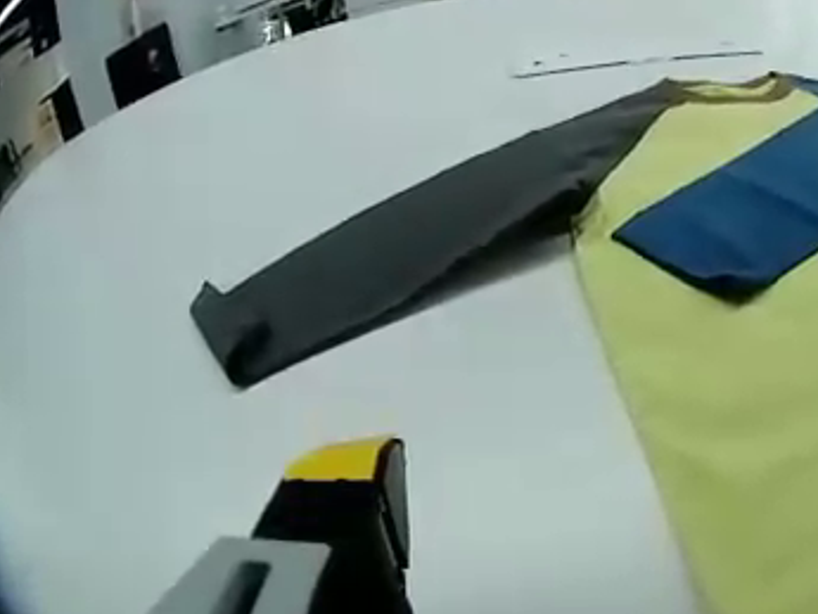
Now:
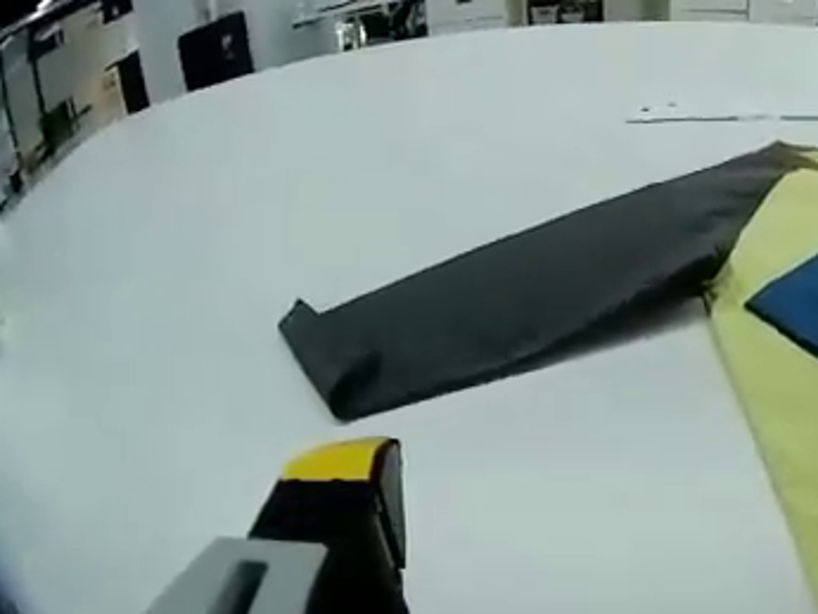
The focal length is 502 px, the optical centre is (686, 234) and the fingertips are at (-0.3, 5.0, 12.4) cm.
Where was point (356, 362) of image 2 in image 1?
[246, 332]
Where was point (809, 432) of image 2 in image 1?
[672, 358]
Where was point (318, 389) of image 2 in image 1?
[220, 363]
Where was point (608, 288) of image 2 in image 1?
[474, 232]
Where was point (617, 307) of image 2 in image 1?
[477, 249]
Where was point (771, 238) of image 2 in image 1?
[647, 170]
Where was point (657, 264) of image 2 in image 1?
[523, 204]
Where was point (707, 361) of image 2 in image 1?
[568, 294]
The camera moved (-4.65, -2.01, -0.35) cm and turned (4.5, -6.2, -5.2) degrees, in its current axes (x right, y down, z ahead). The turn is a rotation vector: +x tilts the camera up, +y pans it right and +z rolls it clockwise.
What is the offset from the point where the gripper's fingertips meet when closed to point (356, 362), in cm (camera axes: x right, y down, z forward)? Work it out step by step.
Same point in image 1: (246, 332)
Lens distortion: too large to triangulate
Depth ≈ 21.7 cm
Right of the camera ≈ -17.5 cm
Down from the camera ≈ 6.8 cm
Offset = (right, down, depth) - fingertips = (-17.5, 6.8, 21.7) - (-0.3, 5.0, 12.4) = (-17.2, 1.8, 9.3) cm
Is that point where the fingertips would close? no
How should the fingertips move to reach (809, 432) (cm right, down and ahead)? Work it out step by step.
Same point in image 1: (672, 358)
Lens distortion: too large to triangulate
Depth ≈ 21.5 cm
Right of the camera ≈ 5.7 cm
Down from the camera ≈ 9.2 cm
Offset = (right, down, depth) - fingertips = (5.7, 9.2, 21.5) - (-0.3, 5.0, 12.4) = (6.0, 4.2, 9.1) cm
Is that point where the fingertips would close? no
